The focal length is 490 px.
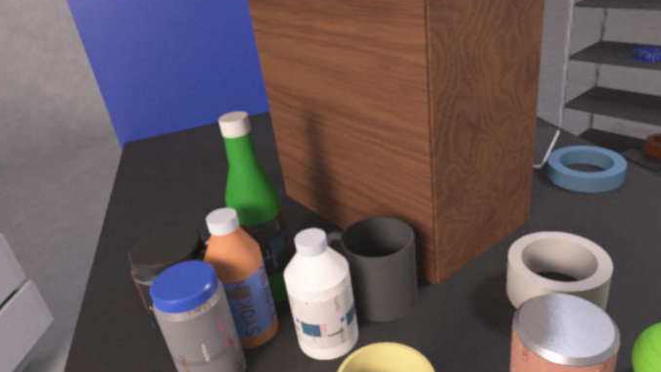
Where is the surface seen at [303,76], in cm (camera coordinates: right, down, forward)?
(-3.6, -14.3, 64.7)

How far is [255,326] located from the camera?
532 mm

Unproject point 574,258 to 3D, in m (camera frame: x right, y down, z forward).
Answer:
(0.278, 0.083, 0.560)

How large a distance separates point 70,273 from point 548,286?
1.800 metres

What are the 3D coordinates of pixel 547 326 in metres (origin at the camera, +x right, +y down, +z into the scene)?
(0.165, 0.106, 0.373)

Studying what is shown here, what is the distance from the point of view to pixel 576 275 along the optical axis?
0.567 metres

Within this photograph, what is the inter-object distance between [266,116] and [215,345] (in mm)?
795

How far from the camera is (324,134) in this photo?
660mm

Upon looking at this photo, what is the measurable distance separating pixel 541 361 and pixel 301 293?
0.218m

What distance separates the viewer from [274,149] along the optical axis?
1.009 metres

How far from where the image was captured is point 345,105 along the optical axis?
23.46 inches

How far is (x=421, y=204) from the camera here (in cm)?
55.3

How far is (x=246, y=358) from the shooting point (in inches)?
20.89

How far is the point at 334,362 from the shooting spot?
20.07 inches

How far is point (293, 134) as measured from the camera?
731mm

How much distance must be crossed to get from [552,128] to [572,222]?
0.297 metres
